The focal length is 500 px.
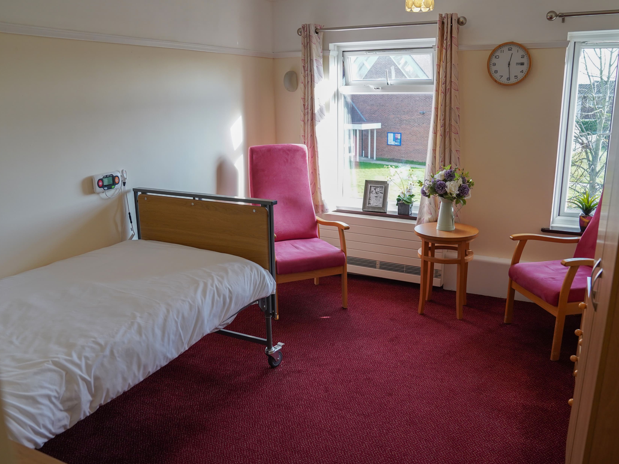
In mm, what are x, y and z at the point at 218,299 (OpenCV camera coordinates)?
(-423, 314, 2321)

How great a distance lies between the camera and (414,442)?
2.15 metres

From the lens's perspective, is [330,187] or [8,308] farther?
[330,187]

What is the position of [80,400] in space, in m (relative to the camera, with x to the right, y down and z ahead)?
(-0.74, 0.55, 1.62)

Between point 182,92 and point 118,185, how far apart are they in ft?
2.76

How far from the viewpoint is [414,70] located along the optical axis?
154 inches

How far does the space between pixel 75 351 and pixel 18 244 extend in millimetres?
1114

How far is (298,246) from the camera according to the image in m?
3.57

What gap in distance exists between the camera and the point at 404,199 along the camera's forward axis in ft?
13.2

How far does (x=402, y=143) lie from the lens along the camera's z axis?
4109mm

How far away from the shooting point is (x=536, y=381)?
2593 millimetres

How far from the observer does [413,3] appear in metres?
2.82

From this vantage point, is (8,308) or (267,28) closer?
(8,308)

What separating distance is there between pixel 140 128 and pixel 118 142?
195 mm

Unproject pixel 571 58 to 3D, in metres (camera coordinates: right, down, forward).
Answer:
(1.78, -1.18, 3.35)

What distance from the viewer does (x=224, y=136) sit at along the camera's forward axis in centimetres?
385

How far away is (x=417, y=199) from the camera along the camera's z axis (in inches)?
160

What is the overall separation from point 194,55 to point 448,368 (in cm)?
265

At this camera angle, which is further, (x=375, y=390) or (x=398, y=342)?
(x=398, y=342)

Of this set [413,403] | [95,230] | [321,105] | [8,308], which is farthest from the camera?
[321,105]

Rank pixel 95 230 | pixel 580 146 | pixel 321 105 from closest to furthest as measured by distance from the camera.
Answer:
pixel 95 230 → pixel 580 146 → pixel 321 105

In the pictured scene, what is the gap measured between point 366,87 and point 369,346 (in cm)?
219

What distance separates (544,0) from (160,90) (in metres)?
2.57
